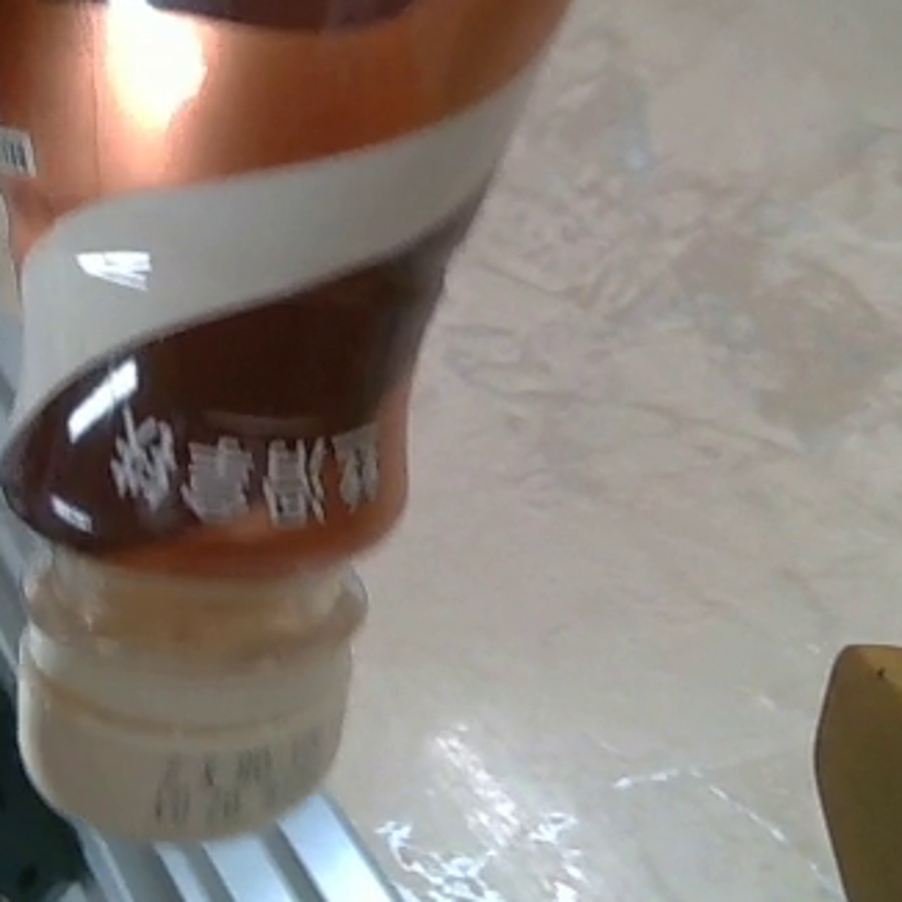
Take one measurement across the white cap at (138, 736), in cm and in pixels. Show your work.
Actual span ≈ 3.0 cm
Edges: (22, 731), (339, 745)
Span in pixels = √((339 - 22)² + (745 - 731)²) = 317 px
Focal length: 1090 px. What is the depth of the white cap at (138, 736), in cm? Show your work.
Distance = focal length × actual span / span in pixels = 1090 × 3.0 / 317 = 10.3 cm
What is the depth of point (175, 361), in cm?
8.6
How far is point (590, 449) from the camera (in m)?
0.322
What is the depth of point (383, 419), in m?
0.098
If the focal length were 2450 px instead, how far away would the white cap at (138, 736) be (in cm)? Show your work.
Distance = focal length × actual span / span in pixels = 2450 × 3.0 / 317 = 23.2 cm
